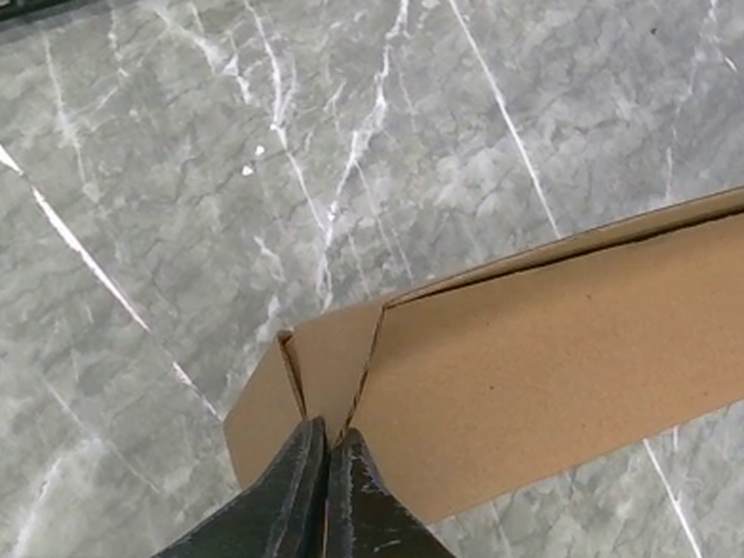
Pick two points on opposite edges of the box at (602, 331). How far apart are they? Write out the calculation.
True size: about 5.4 cm
Opposite edges: (572, 236), (637, 441)
Size in pixels = sqrt((637 - 572)^2 + (441 - 236)^2) = 215 px
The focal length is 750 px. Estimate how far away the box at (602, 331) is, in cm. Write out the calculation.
Distance from the camera = focal length * true size / size in pixels = 750 * 5.4 / 215 = 18.8 cm
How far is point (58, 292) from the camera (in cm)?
24.5
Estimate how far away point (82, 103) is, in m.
0.270
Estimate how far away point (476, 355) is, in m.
0.178
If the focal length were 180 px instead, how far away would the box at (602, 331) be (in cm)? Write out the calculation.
Distance from the camera = focal length * true size / size in pixels = 180 * 5.4 / 215 = 4.5 cm
